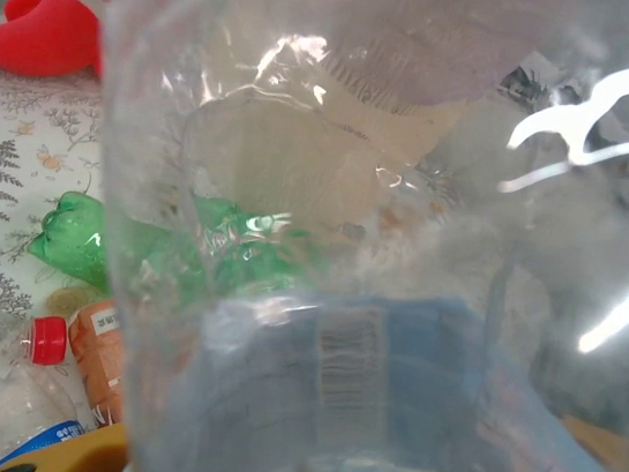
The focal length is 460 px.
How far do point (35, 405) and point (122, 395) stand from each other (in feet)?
0.176

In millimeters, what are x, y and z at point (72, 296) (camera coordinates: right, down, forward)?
(-188, 47, 356)

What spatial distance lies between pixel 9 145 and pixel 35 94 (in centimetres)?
7.7

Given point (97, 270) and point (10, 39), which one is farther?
point (10, 39)

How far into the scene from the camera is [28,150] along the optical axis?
1.364 feet

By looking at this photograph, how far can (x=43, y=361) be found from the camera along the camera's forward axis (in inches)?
11.60

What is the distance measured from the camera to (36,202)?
15.30 inches

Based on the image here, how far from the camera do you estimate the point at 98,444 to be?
71 millimetres

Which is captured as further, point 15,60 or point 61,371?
point 15,60

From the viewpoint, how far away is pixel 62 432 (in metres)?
0.251

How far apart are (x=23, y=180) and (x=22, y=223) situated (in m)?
0.046

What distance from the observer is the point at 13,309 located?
0.331m

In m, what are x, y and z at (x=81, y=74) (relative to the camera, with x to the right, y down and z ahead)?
(-0.253, -0.175, 0.502)

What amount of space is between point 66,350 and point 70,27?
32.4 cm

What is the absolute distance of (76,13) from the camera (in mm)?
452

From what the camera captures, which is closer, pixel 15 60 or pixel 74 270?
pixel 74 270

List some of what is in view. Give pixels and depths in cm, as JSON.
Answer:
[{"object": "red toy", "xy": [36, 32], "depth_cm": 44.1}, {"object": "green bottle", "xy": [92, 240], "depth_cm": 32.7}]

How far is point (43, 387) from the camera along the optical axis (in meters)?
0.289
